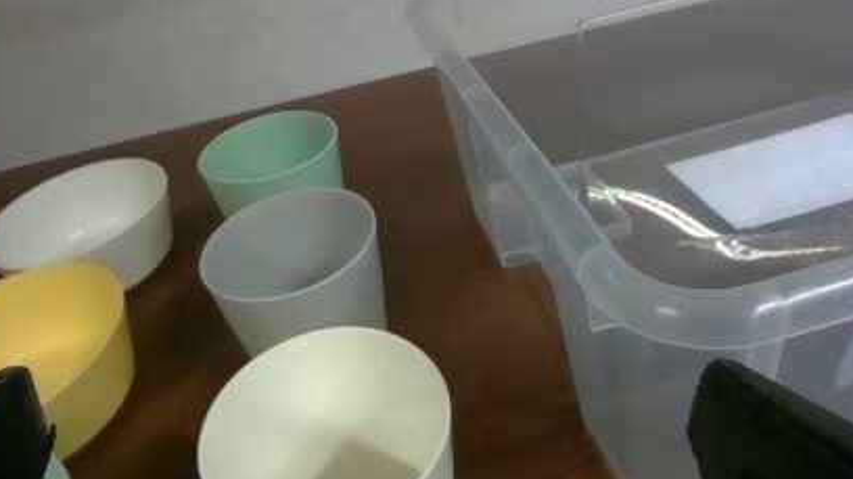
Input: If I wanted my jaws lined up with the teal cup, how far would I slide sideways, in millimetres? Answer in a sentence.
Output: In the left-right direction, the teal cup is displaced from the claw by 60 mm to the left.
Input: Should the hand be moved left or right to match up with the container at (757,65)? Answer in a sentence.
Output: To grasp the container at (757,65), the jaws have to slide right.
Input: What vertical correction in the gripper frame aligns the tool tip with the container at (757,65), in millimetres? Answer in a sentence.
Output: The gripper's vertical error to the container at (757,65), expressed in its own frame, is 59 mm down.
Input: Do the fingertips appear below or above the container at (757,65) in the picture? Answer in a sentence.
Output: The fingertips appear below the container at (757,65) in the picture.
